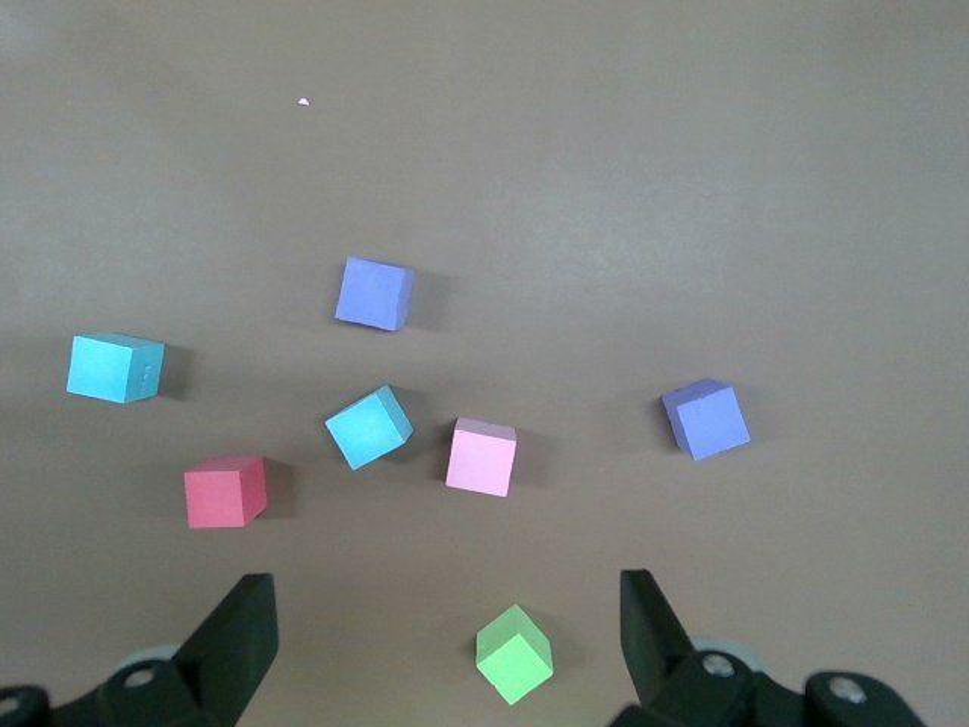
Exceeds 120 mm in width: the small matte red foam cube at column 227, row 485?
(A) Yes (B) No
B
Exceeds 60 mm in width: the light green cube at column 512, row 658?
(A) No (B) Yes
B
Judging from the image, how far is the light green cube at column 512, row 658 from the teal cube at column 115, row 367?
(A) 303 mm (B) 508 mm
B
